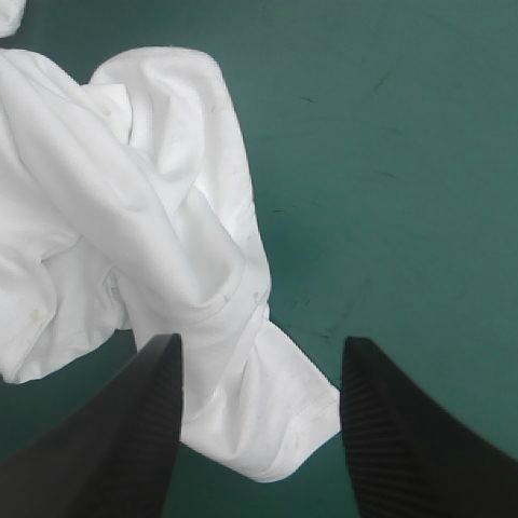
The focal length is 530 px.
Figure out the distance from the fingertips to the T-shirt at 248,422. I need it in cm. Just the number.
13.8

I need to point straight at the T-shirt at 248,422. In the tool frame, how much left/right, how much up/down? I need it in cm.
0.5 to the left, 9.6 down

